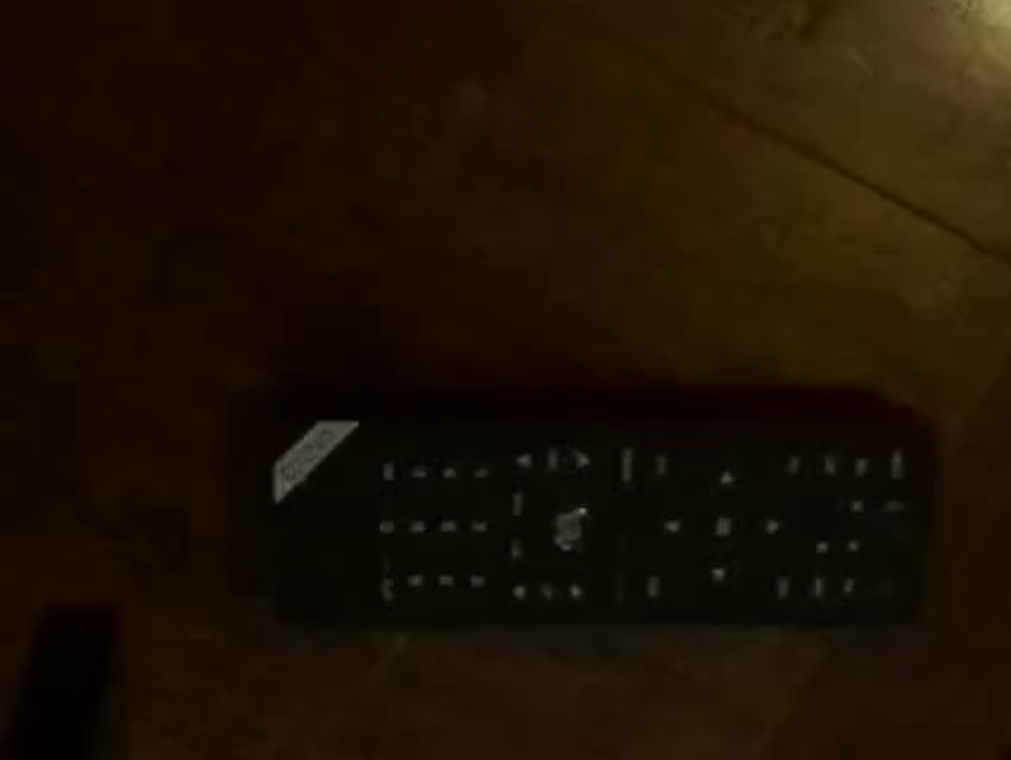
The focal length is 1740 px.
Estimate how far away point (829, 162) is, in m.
0.42
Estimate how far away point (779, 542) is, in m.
0.42
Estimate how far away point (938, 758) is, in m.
0.47
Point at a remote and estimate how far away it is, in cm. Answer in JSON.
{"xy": [461, 518], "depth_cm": 42.0}
